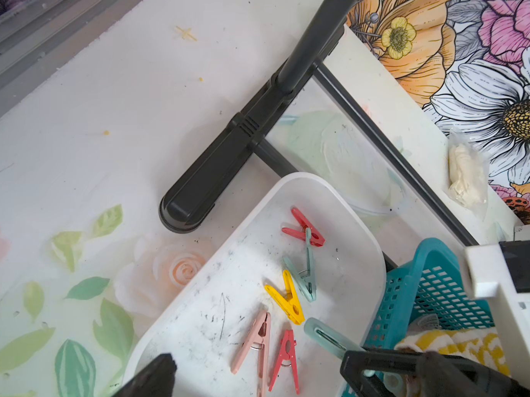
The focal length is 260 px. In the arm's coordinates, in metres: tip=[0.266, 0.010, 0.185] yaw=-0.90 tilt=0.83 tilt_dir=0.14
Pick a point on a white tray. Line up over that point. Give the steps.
White tray: pixel (188, 330)
Where the gripper would land: (209, 318)
Gap right in the picture ≈ -0.019 m
Gap up in the picture ≈ -0.009 m
Picture right, in the arm's axes = (cos(yaw), sin(yaw)) = (cos(-0.90), sin(-0.90)) = (0.622, -0.783)
Picture up, in the arm's axes = (-sin(yaw), cos(yaw)) = (0.783, 0.622)
Move = gap right * picture right + gap up * picture up = -0.019 * (0.622, -0.783) + (-0.009) * (0.783, 0.622) = (-0.019, 0.009) m
New position = tip + move = (0.266, 0.010) + (-0.019, 0.009) = (0.247, 0.019) m
Distance to move = sqrt((-0.019)^2 + 0.009^2) = 0.021 m
Lined up already (within 0.02 m)? 0.021 >= 0.02, so no
